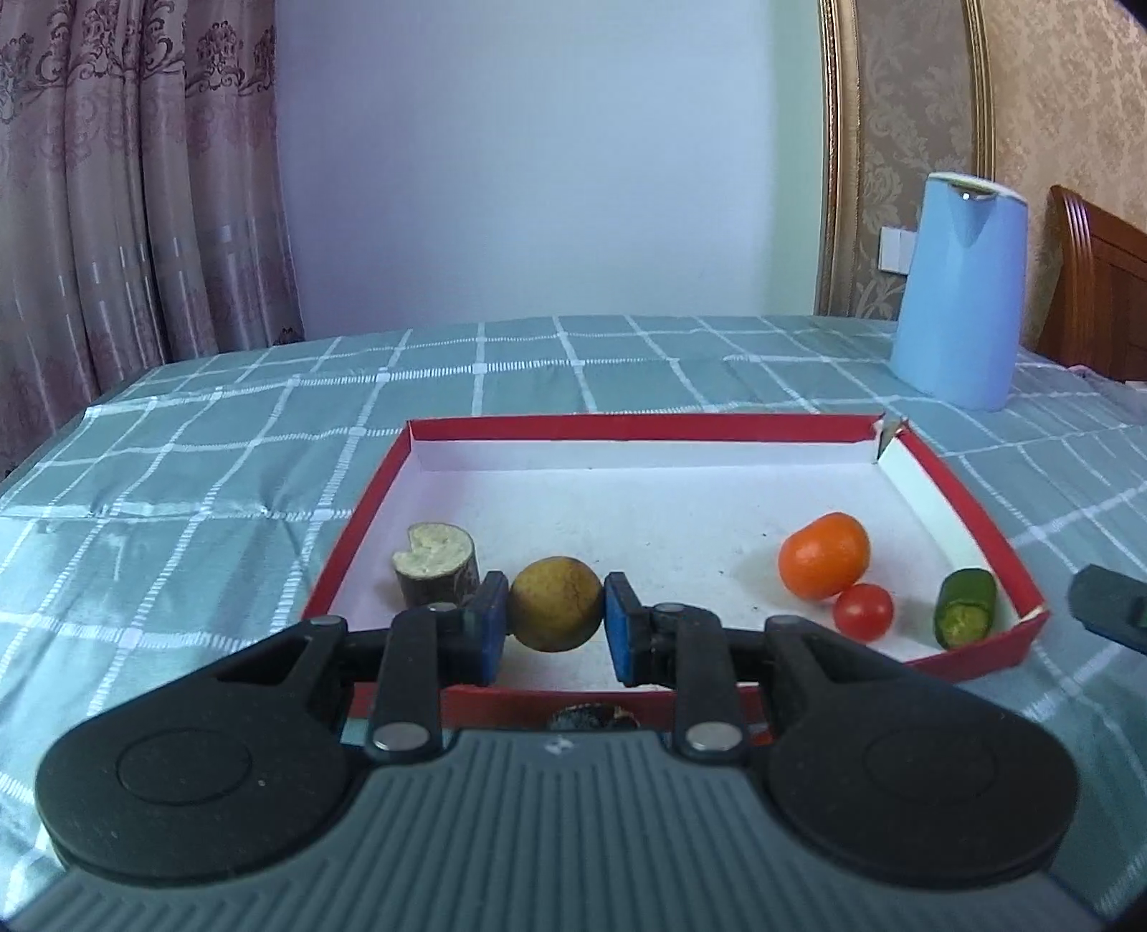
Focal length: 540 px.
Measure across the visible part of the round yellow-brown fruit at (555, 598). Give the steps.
Actual size ≈ 2.5 cm
Opposite edges: (555, 556), (555, 652)
Size in the image = 652 − 556 = 96 px
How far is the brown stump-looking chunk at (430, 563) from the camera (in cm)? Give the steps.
Actual size ≈ 3.4 cm
Opposite edges: (392, 565), (476, 561)
Size in the image = √((476 − 392)² + (565 − 561)²) = 84 px
Depth = focal length × actual size ÷ size in the image = 540 × 3.4 ÷ 84 = 21.9 cm
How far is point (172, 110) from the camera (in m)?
0.63
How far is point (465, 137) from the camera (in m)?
0.98
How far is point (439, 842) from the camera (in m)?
0.04
